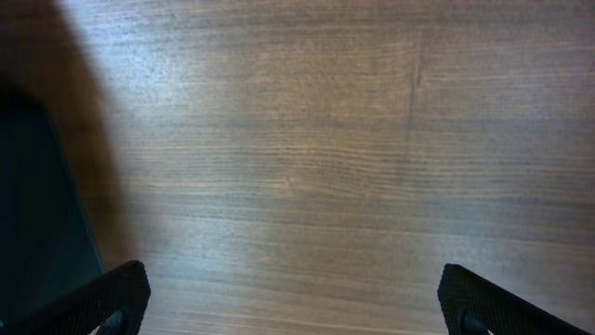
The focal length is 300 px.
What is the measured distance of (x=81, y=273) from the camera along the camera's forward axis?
0.237 m

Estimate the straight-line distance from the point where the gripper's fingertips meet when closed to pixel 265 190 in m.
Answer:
0.124

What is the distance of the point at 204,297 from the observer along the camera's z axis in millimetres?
264

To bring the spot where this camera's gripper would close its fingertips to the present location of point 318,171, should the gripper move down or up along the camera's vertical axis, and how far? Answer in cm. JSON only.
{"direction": "up", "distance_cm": 3.1}

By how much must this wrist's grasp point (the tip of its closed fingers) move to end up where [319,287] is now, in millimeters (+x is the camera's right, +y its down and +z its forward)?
(20, 61, 145)

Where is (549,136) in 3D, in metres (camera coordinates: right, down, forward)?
(0.149, -0.018, 0.174)

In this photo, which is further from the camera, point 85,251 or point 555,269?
point 85,251

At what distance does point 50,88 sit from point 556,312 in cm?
39.6

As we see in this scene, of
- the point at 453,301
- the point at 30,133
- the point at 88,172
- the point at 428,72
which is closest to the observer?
the point at 453,301

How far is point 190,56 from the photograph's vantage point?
190mm

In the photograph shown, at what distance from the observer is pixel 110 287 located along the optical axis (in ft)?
0.249

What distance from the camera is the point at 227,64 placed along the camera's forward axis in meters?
0.188

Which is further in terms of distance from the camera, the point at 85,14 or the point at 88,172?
the point at 88,172

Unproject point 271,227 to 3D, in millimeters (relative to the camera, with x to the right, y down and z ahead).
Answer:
(-17, 46, 227)

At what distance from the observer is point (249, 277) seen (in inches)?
9.75

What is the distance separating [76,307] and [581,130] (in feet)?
0.792

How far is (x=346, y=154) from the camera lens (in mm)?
197

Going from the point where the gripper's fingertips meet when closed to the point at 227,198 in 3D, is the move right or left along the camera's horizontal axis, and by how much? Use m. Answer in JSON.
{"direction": "left", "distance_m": 0.050}

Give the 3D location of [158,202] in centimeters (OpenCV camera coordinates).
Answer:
(-10.6, 2.8, 23.5)

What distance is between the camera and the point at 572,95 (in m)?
0.165

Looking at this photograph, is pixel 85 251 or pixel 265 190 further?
pixel 85 251

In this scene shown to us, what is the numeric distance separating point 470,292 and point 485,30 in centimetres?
14.5

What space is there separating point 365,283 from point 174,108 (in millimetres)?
190

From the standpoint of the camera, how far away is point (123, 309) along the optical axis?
8.2cm

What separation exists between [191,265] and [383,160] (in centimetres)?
17.8

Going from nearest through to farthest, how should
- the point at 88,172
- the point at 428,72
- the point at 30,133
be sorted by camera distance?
the point at 428,72 < the point at 30,133 < the point at 88,172

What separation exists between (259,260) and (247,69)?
0.144m
